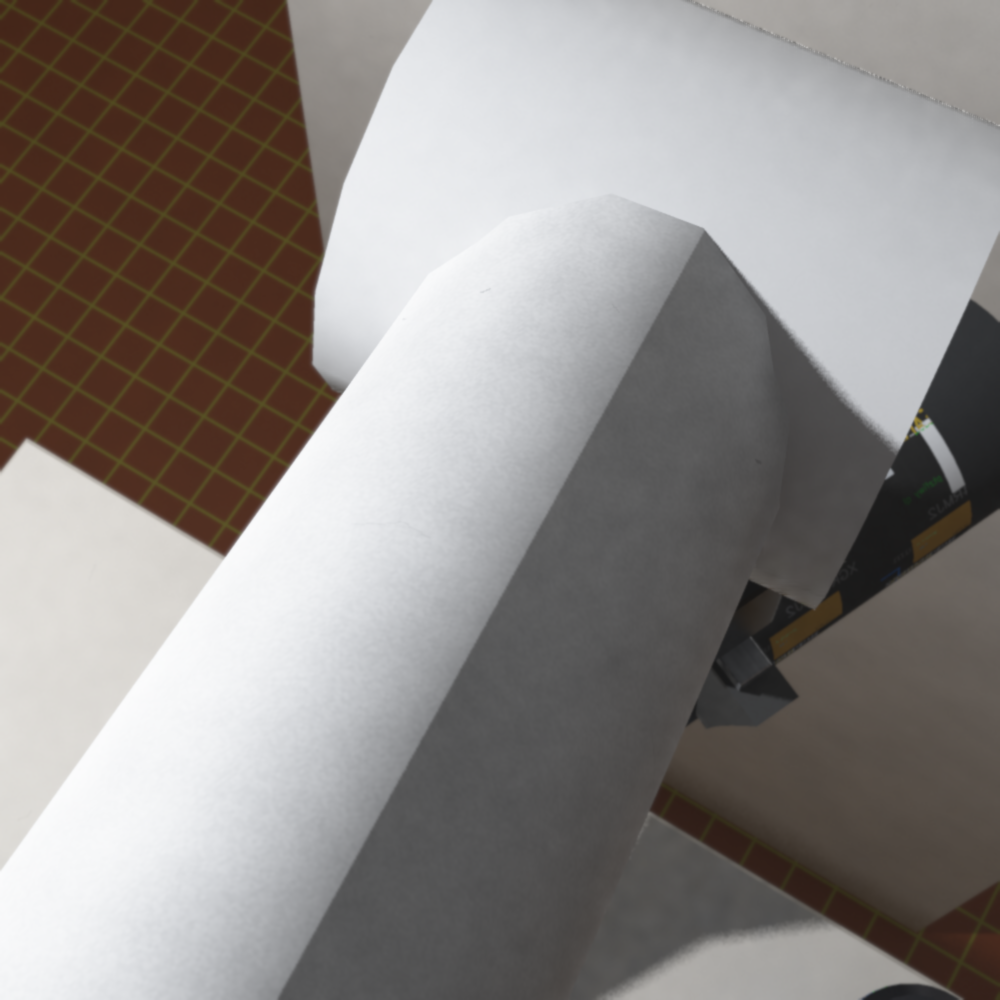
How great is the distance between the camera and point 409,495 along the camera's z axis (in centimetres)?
25.3

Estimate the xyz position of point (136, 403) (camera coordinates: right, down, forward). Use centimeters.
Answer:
(-33.9, -9.0, 167.7)

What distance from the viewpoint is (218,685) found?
0.764 ft

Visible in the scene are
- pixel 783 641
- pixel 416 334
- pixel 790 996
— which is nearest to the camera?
pixel 416 334

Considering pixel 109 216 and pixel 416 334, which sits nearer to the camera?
pixel 416 334

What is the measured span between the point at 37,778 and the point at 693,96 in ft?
1.601

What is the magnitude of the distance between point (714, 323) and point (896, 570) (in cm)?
32.0

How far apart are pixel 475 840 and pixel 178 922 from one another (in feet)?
0.128

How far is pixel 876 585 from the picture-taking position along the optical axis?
1.943 ft

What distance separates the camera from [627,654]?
0.833 ft

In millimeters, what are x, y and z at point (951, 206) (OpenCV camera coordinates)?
(76, -49, 301)

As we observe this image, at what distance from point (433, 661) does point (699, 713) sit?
1.140 ft

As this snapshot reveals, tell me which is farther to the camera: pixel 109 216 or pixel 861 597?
pixel 109 216

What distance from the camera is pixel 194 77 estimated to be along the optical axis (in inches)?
71.27

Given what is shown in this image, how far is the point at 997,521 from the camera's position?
2.745 ft

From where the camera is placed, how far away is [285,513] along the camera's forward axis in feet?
0.863

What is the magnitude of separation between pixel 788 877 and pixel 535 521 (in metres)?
1.333

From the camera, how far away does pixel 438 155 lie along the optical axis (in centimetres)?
30.9

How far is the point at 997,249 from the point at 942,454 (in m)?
0.121

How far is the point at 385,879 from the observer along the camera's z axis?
0.704ft

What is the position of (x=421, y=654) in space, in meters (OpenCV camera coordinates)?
(-0.010, 0.020, 0.235)

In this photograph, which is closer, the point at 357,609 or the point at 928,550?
the point at 357,609

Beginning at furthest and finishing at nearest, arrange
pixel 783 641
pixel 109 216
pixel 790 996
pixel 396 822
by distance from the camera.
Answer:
pixel 109 216 → pixel 790 996 → pixel 783 641 → pixel 396 822
